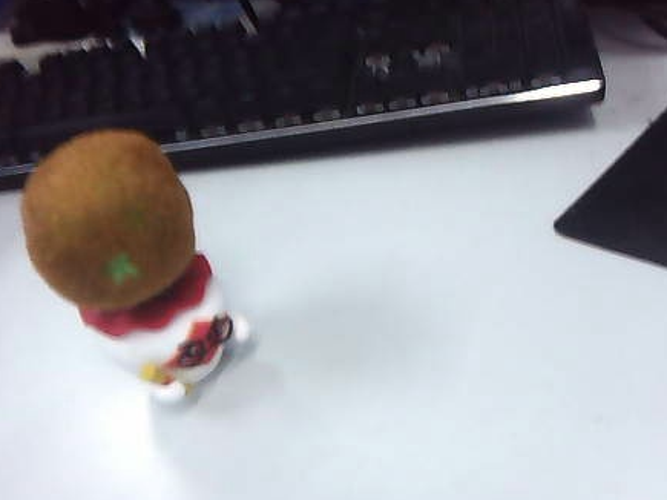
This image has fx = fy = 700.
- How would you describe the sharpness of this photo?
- Rather blurry
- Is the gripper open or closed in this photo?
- This cannot be determined, as no gripper is visible in the photo.
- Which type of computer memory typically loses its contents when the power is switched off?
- RAM (random-access memory)
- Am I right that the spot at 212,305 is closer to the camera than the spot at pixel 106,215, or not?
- No
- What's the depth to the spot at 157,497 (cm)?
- 25.4 cm
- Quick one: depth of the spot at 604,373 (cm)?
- 25.3 cm
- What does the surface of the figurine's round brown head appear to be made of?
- Fuzzy, felt-like material
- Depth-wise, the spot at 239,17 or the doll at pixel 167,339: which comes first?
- The doll at pixel 167,339
